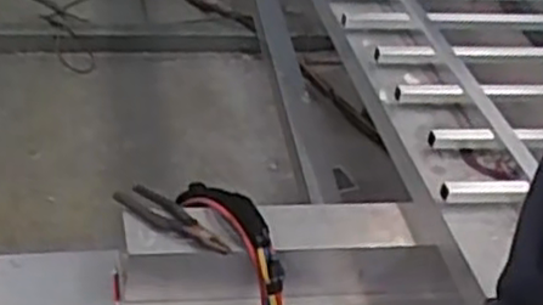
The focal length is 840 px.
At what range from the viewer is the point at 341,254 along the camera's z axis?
1.215 metres

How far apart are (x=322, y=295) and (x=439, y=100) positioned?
0.424m

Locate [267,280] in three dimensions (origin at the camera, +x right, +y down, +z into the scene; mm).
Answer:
(-6, 177, 1166)

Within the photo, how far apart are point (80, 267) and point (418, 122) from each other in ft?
1.893

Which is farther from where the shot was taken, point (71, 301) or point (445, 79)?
point (445, 79)

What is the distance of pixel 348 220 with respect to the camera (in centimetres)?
123.4

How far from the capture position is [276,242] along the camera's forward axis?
117.4cm

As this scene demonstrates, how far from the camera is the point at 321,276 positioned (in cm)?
122.1

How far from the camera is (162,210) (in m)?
1.215

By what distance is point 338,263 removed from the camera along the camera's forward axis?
1.217 metres

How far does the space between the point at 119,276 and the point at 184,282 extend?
9.4 centimetres

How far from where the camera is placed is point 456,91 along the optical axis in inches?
59.00

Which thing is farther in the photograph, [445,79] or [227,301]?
[445,79]

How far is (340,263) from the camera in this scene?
1.219m

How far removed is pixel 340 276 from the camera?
123.0 centimetres

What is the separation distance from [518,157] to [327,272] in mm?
356

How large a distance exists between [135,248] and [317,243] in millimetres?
257

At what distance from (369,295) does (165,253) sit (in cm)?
31.3

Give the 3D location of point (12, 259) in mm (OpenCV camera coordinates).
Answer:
(-386, 160, 1214)

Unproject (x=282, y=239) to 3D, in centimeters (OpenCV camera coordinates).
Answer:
(1.4, 12.2, 118.0)
